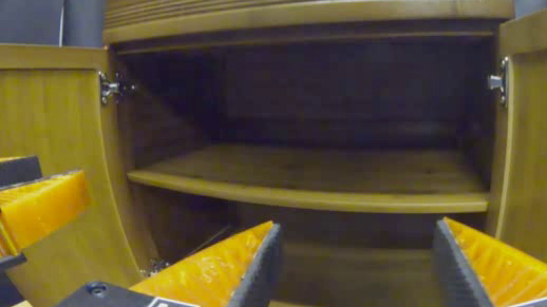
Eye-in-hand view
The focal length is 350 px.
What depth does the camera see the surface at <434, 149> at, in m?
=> 0.534m
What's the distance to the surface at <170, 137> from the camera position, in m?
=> 0.595m
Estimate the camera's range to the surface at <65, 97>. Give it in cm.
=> 38.4cm
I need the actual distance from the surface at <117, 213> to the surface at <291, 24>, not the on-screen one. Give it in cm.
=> 40.6cm
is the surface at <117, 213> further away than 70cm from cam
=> No
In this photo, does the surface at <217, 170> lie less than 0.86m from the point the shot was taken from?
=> Yes
